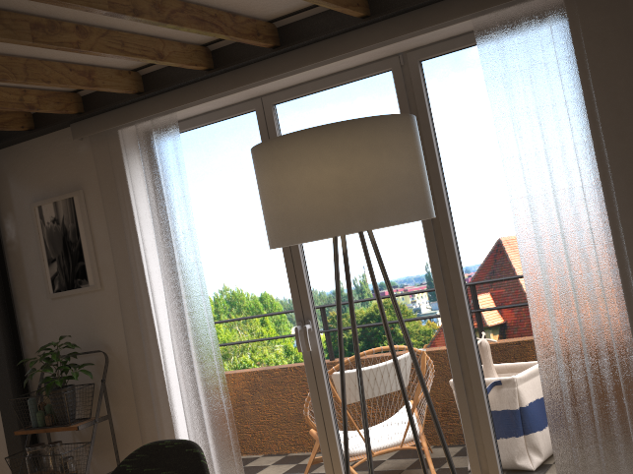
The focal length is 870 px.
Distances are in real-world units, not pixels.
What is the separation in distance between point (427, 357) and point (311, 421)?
76cm

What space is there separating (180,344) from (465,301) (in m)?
1.50

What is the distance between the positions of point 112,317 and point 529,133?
2533 millimetres

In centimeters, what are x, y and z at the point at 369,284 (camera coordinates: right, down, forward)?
(26, 24, 436)

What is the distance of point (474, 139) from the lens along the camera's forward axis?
4.05 m

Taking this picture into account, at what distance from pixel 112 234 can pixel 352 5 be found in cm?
192

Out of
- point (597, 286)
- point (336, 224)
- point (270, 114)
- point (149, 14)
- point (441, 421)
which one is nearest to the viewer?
point (336, 224)

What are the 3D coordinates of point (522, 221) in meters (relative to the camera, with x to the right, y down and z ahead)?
(0.87, -0.06, 3.71)

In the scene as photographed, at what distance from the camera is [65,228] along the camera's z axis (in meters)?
4.97

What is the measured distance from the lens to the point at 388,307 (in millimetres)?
4327

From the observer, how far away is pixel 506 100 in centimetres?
372

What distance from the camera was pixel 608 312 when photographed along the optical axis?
353 centimetres

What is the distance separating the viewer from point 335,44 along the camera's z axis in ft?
13.1

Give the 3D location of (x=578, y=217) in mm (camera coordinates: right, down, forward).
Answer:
(1068, -79, 3606)

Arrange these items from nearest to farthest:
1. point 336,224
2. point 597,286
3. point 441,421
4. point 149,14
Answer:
1. point 336,224
2. point 149,14
3. point 597,286
4. point 441,421

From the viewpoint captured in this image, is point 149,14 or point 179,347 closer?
point 149,14

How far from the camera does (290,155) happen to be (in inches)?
86.5

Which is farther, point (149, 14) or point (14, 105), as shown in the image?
point (14, 105)

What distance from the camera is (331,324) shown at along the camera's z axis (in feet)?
14.7

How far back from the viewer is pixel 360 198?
2.16 metres

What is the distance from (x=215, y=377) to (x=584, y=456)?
1887 millimetres

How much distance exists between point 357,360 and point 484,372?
6.49ft

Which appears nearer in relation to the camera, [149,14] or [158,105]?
[149,14]
